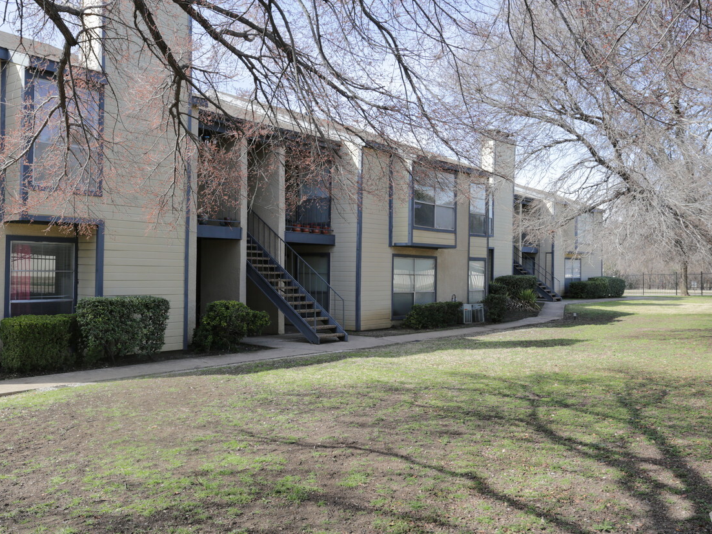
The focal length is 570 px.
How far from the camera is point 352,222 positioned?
16878mm

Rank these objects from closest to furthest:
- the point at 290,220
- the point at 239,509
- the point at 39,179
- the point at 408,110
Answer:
the point at 239,509, the point at 408,110, the point at 39,179, the point at 290,220

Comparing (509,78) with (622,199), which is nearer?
(509,78)

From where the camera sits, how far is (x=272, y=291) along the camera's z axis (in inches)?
547

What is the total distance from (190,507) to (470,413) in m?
3.84

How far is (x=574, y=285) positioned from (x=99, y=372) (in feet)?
99.9

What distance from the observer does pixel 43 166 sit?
30.5ft

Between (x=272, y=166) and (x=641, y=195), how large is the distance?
8.99 m

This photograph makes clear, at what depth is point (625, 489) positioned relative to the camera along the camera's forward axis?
179 inches

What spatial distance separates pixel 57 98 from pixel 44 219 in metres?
3.45

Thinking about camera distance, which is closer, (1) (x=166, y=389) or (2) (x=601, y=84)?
(2) (x=601, y=84)

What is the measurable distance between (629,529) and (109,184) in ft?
30.6

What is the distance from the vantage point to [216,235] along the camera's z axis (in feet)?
43.8

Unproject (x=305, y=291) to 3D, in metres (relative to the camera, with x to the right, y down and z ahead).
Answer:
(-1.30, 0.63, 14.54)

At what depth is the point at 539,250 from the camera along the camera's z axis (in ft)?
111

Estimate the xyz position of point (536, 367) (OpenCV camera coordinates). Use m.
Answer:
(3.26, 1.81, 10.37)

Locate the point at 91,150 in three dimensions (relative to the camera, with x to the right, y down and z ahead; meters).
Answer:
(-4.58, -2.03, 9.73)

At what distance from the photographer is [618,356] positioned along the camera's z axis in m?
11.9

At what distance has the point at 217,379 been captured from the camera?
9.04 meters

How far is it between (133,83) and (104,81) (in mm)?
1900

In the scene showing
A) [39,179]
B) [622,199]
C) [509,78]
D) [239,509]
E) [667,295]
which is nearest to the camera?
[239,509]

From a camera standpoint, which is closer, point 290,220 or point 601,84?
point 601,84

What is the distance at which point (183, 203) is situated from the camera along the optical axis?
9.73 m
